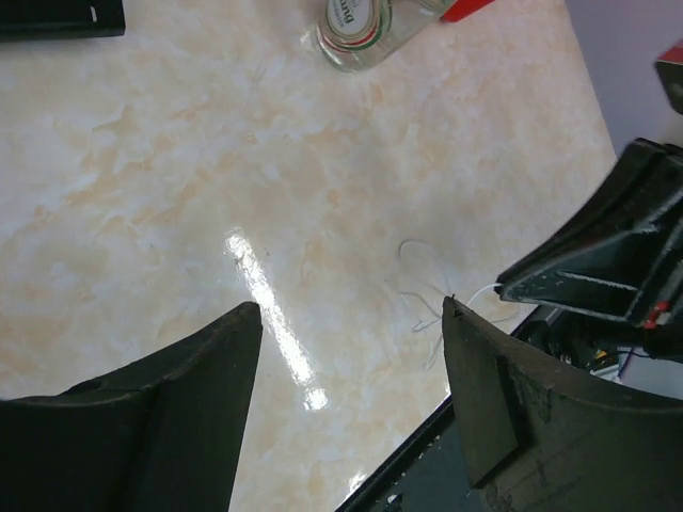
> Where along the depth axis is the spot at pixel x=391, y=474, counting from the camera?
338 millimetres
> Where along the depth axis is the spot at pixel x=505, y=226, counting from the camera?
458 millimetres
> Along the viewing direction, how far away is the spot at pixel x=101, y=42?
253 millimetres
